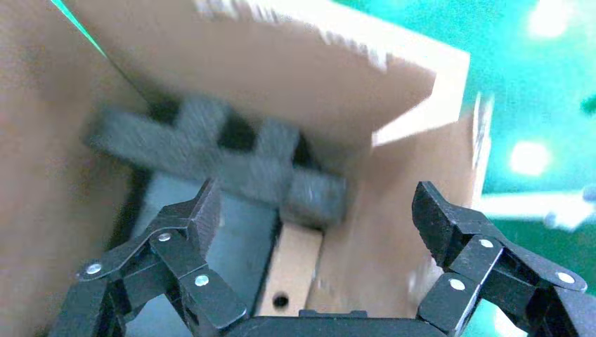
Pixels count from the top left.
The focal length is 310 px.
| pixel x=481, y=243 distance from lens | 10.1 centimetres |
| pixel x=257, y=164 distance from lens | 28.0 centimetres |
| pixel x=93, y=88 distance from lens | 26.0 centimetres |
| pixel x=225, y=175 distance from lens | 27.7 centimetres |
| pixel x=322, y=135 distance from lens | 30.0 centimetres |
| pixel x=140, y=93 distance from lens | 32.2 centimetres |
